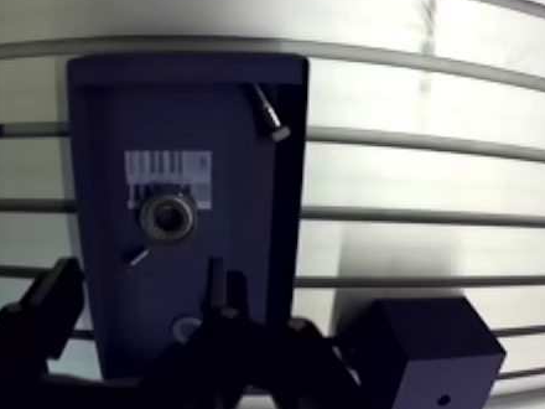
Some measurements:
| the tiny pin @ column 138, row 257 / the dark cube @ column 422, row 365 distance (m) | 0.186 |
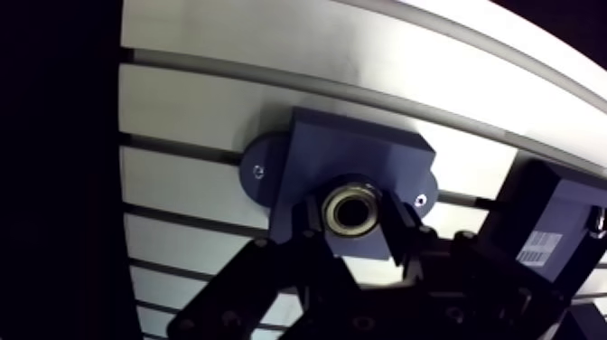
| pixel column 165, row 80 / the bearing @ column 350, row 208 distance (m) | 0.118 |
